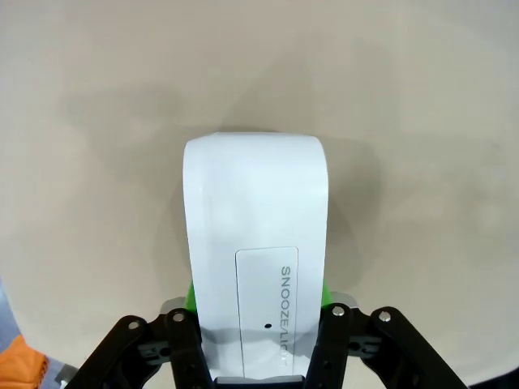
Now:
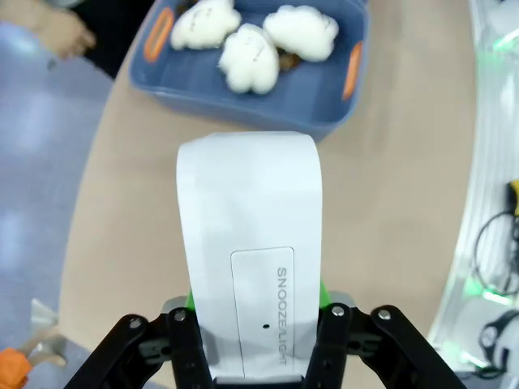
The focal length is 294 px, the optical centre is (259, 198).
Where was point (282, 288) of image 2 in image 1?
moved
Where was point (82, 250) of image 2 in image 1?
[7, 193]
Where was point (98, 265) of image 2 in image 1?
[40, 214]
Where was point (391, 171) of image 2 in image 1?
out of view
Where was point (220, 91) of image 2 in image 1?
out of view
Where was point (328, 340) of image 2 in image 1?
on the gripper
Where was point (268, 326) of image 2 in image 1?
moved
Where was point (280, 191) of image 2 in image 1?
moved
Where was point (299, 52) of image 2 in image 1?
out of view
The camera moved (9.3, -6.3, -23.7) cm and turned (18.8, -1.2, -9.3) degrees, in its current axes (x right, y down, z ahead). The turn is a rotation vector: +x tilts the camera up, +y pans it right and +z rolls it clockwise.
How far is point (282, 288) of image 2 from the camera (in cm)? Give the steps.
Same point in image 1: it moved, so can't triangulate
Depth ≈ 9.7 cm
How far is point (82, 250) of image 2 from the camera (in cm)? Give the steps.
Same point in image 1: (7, 193)
Lens distortion: too large to triangulate
Depth ≈ 39.9 cm
